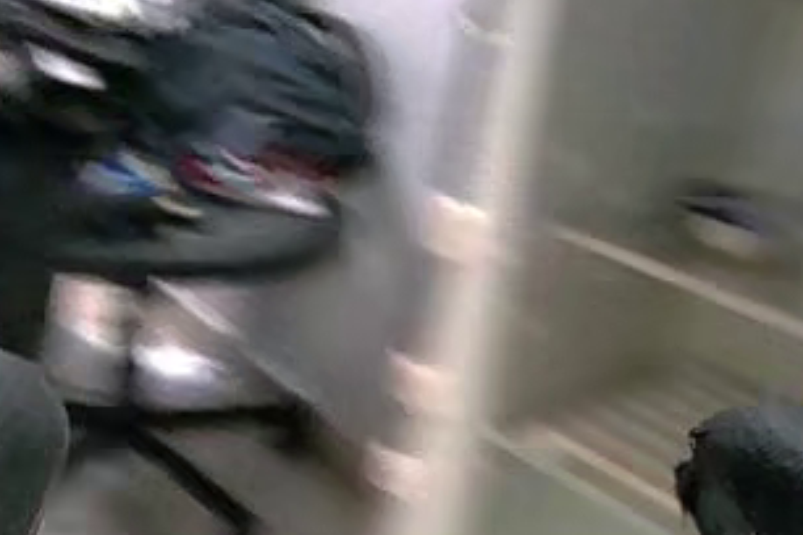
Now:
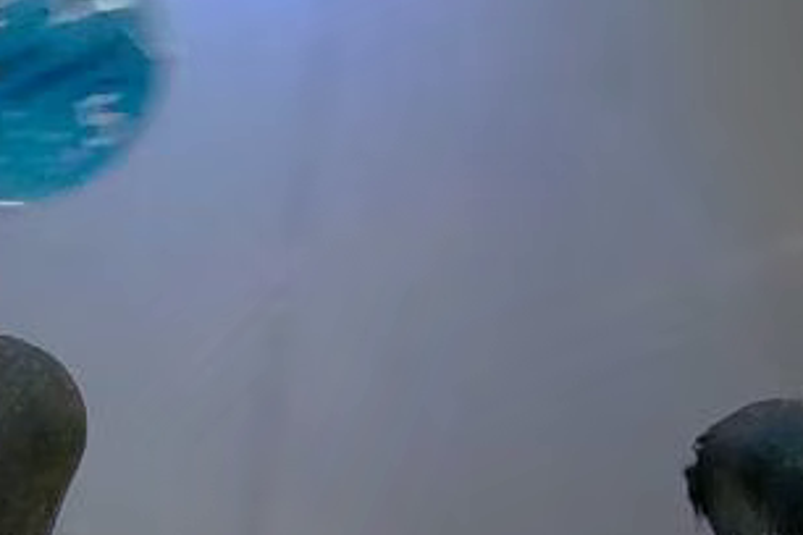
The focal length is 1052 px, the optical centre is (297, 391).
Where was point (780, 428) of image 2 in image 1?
on the gripper
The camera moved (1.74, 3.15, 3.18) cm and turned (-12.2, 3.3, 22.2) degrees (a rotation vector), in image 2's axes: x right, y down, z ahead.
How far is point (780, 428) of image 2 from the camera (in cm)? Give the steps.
Match in image 1: it moves with the camera, so can't triangulate
Depth by eye ≈ 9.2 cm
